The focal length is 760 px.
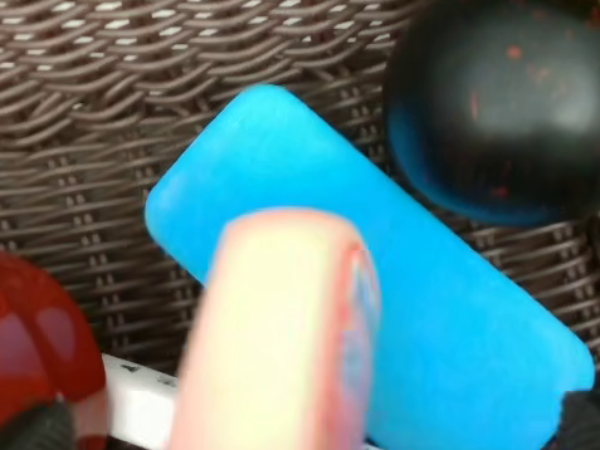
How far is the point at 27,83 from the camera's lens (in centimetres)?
20.1

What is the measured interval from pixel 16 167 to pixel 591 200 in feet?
0.488

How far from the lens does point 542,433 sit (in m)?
0.182

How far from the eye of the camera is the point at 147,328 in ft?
0.682

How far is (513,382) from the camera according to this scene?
183 millimetres

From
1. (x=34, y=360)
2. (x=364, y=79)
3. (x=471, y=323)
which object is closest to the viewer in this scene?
(x=34, y=360)

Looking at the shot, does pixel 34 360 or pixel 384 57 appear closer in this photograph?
pixel 34 360

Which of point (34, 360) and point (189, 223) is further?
point (189, 223)

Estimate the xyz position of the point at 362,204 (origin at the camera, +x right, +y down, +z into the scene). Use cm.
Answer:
(1.6, -0.5, 18.9)

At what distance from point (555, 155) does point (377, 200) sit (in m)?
0.048

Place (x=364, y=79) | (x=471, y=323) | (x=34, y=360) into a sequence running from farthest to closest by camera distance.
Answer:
(x=364, y=79) > (x=471, y=323) > (x=34, y=360)

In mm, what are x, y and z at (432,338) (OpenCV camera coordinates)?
(32, 27, 184)

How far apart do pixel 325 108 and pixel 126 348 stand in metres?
0.086

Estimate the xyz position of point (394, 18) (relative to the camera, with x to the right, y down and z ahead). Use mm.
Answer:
(26, -56, 210)

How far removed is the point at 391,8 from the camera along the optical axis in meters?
0.207

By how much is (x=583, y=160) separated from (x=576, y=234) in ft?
0.208

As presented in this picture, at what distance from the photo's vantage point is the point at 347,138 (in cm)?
21.6

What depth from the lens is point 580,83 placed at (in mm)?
149

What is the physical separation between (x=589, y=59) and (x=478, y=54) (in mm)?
20

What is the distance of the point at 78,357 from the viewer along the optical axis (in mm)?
164

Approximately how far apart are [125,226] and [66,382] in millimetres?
62

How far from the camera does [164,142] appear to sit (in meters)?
0.213

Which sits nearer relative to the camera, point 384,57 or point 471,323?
point 471,323
